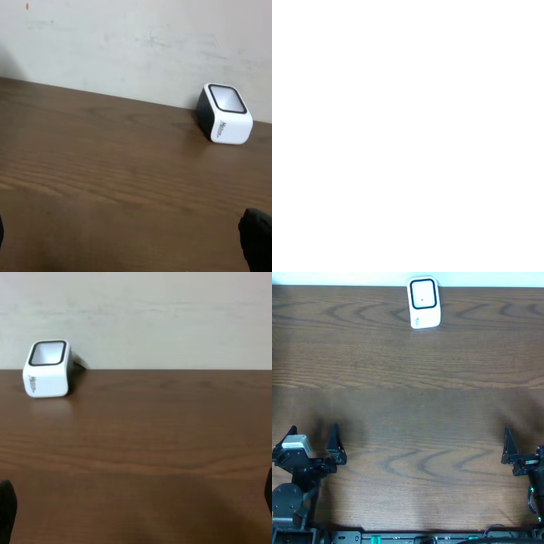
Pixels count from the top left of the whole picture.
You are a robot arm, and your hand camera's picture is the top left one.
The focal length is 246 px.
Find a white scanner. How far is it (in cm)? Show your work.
Pixel: (225, 113)
Edges: (196, 108), (252, 122)
Size in pixels = sqrt((252 - 196)**2 + (122 - 108)**2) = 58 px
Actual size ~ 12.0 cm
Depth = focal length * actual size / size in pixels = 246 * 12.0 / 58 = 50.9 cm
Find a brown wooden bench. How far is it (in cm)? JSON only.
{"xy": [102, 174], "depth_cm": 36.4}
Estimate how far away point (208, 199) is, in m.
0.359
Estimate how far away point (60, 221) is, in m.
0.283
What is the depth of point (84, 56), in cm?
55.4
